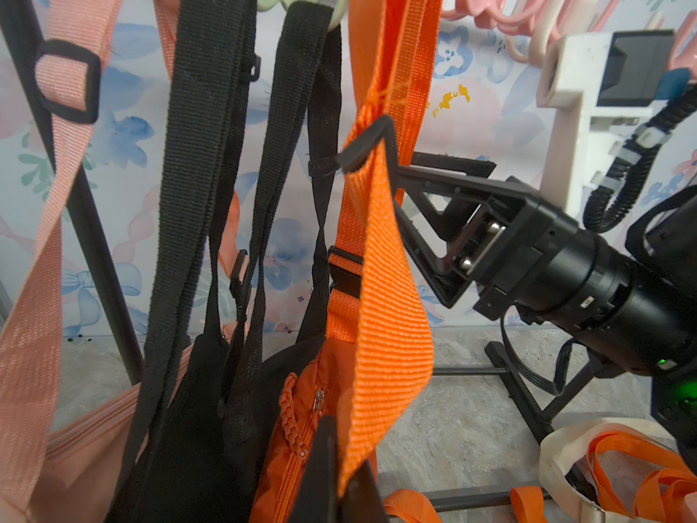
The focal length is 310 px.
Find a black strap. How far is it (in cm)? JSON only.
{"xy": [306, 23], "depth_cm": 17.2}
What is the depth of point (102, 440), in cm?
26.4
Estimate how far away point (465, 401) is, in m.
0.531
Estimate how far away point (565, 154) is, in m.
0.175
